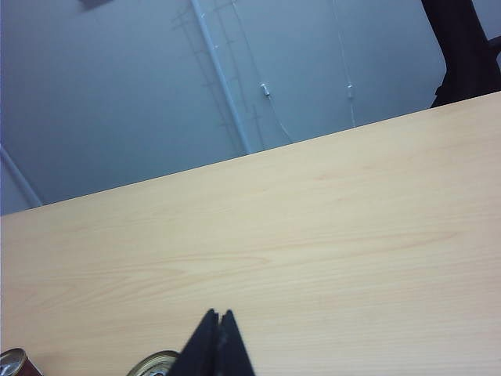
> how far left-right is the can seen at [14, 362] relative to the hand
It's 22.4 cm to the left.
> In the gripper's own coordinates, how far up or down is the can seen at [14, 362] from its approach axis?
Just 23.9 cm down.
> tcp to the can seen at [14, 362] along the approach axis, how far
About 13.4 cm, forward only.
